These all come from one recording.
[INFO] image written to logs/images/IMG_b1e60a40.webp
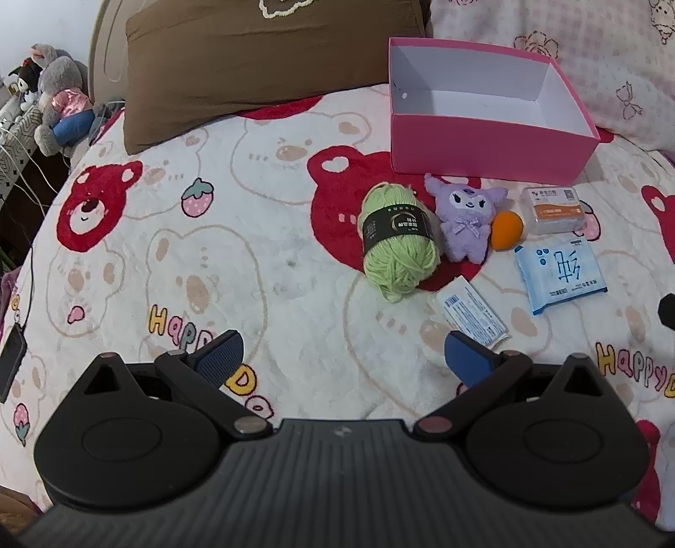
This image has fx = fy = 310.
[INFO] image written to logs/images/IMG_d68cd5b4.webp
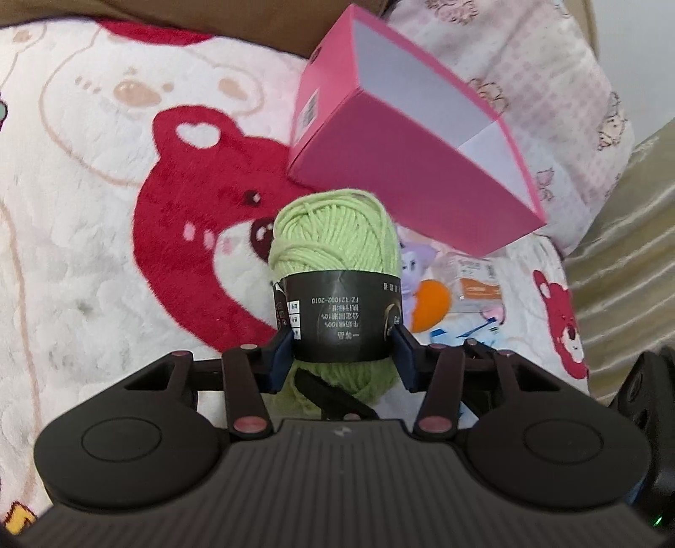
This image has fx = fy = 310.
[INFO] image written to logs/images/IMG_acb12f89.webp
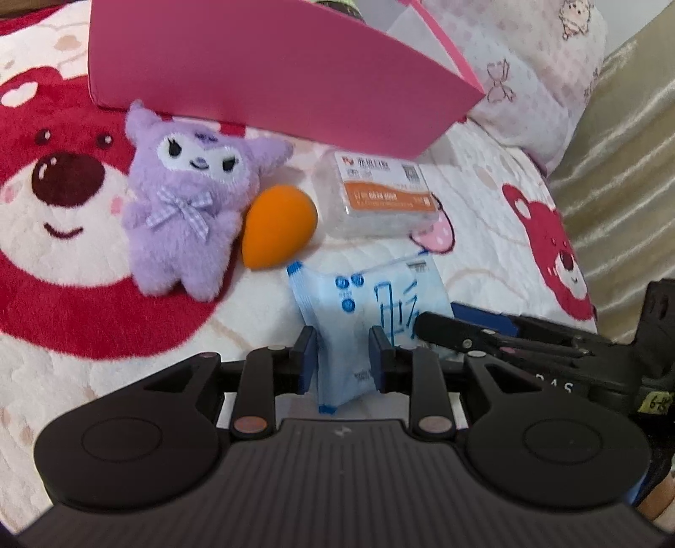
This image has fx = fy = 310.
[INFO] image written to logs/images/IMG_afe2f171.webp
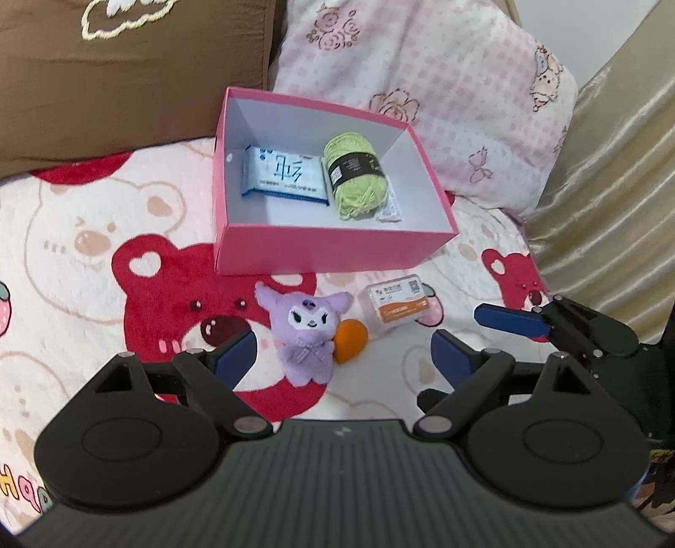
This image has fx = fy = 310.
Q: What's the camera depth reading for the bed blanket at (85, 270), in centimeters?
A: 29.4 cm
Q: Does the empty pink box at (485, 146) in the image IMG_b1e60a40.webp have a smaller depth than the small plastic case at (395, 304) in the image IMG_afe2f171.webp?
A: yes
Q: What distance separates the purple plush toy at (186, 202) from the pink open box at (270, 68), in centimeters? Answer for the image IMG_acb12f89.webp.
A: 11.2 cm
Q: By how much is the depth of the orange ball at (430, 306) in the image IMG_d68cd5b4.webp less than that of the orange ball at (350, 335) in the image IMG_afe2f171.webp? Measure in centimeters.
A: 10.0 cm
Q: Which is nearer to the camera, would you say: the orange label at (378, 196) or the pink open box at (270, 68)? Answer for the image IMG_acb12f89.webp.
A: the pink open box
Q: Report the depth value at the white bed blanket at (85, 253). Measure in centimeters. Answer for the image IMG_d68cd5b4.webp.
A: 15.5 cm
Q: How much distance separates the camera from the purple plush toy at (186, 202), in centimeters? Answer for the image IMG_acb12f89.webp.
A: 15.0 cm
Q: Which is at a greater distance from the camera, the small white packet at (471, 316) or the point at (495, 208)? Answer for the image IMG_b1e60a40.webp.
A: the point at (495, 208)
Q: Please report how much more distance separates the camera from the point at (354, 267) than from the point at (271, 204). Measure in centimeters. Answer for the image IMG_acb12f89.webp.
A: 4.4 cm
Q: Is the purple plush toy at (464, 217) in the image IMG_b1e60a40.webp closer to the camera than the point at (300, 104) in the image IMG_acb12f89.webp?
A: no
